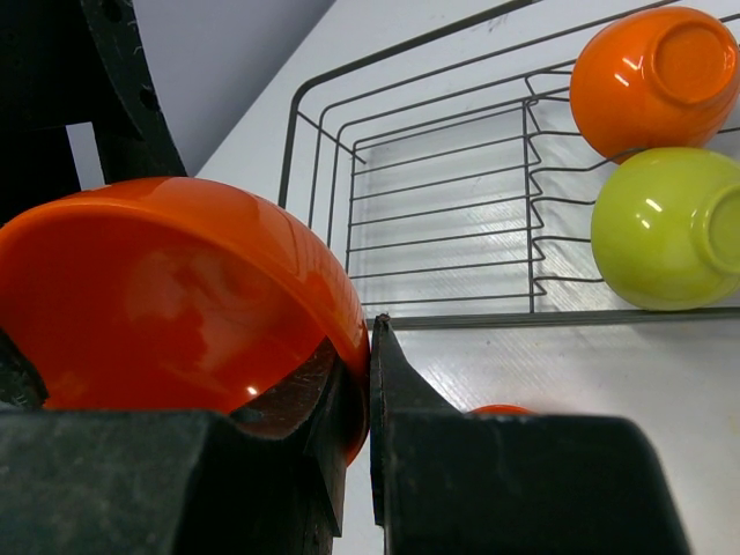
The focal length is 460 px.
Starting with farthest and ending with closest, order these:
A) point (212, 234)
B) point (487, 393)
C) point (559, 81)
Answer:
point (559, 81) → point (487, 393) → point (212, 234)

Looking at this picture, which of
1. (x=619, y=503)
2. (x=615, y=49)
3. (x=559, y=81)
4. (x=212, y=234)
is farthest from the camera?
(x=559, y=81)

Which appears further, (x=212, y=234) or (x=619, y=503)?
(x=212, y=234)

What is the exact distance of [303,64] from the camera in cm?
63.8

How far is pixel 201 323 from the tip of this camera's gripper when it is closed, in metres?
0.066

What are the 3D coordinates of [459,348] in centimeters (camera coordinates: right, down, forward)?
(7.5, 6.8, 42.6)

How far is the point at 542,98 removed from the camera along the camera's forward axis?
0.435 meters

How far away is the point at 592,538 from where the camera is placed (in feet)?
0.093

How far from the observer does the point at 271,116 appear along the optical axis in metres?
0.646

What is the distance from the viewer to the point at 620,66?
0.305m

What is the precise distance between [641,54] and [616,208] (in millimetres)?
108

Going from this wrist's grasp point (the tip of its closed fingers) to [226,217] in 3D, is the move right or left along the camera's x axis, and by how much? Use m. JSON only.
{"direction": "left", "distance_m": 0.030}

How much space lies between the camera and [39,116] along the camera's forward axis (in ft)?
0.545

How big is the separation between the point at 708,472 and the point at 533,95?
34.8 cm

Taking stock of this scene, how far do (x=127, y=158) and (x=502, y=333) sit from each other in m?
0.330

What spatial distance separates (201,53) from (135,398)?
60.0 centimetres

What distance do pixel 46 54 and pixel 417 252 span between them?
353 mm

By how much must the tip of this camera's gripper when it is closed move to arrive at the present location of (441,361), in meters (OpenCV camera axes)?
(0.064, 0.063, 0.284)

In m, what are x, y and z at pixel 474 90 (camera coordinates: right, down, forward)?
(0.102, -0.198, 0.483)

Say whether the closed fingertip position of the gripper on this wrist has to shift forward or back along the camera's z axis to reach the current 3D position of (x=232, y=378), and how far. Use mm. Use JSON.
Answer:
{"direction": "forward", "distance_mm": 26}

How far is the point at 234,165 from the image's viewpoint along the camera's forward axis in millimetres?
660

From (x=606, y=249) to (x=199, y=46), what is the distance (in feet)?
1.925

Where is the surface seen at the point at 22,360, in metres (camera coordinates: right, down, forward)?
(-0.097, 0.023, 0.121)

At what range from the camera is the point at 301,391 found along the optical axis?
8.8 centimetres

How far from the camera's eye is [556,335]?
38.6cm

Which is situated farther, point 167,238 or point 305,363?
point 167,238

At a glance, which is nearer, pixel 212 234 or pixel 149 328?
pixel 212 234
